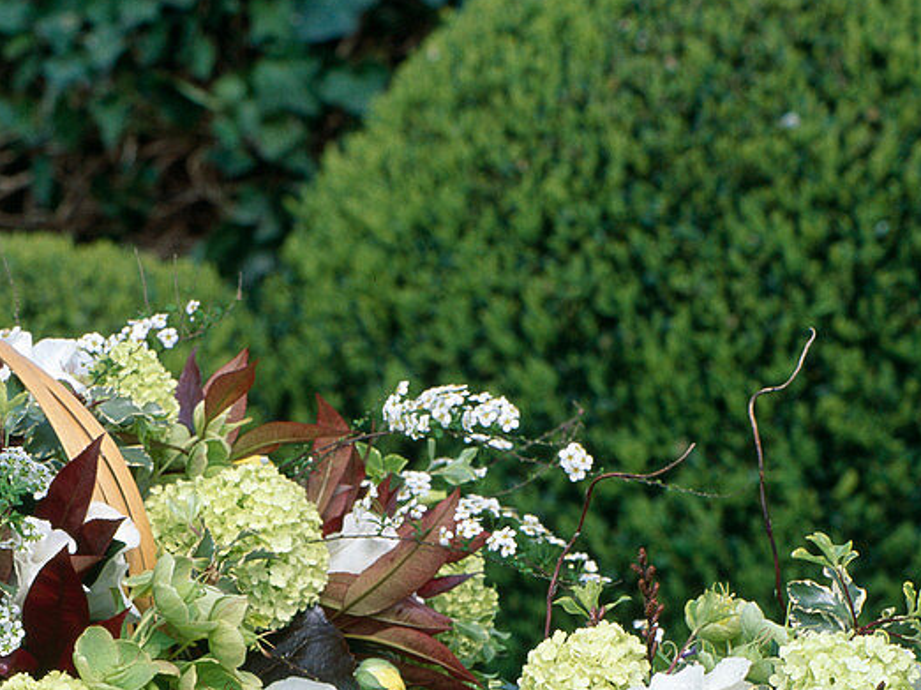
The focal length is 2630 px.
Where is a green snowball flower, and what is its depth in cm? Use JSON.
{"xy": [249, 535], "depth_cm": 117.7}
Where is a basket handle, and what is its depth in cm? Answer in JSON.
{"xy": [41, 394], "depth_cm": 119.3}
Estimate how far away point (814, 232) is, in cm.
176.3
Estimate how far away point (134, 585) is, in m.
1.15
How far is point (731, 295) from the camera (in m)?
1.80
